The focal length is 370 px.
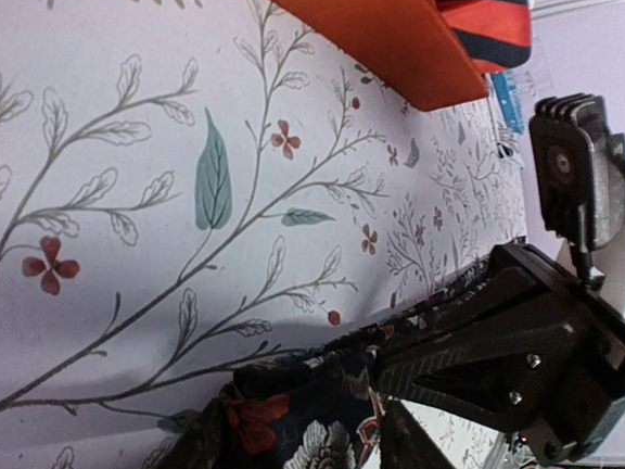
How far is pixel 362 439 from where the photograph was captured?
0.10 metres

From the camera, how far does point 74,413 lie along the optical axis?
0.07 metres

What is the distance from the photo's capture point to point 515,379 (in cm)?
13.1

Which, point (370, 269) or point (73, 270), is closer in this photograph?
point (73, 270)

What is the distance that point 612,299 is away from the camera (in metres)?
0.12

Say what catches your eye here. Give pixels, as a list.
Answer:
- tie (318, 434)

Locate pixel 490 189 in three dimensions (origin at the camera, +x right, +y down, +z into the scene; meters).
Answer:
(0.205, -0.051, 0.391)

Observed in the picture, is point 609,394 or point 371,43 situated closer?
point 609,394

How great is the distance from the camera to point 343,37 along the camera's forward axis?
0.15 meters

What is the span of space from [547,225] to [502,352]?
0.178 ft

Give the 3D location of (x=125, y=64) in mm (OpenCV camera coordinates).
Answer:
(-49, -44, 81)

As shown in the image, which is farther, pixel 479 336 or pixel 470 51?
pixel 470 51

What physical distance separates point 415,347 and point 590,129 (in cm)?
9.9

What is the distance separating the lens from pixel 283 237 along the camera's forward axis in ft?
0.40

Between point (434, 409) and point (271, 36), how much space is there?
23.2 cm

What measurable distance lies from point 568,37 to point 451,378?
0.84 meters

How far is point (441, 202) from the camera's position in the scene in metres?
0.24

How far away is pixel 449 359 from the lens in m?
0.13
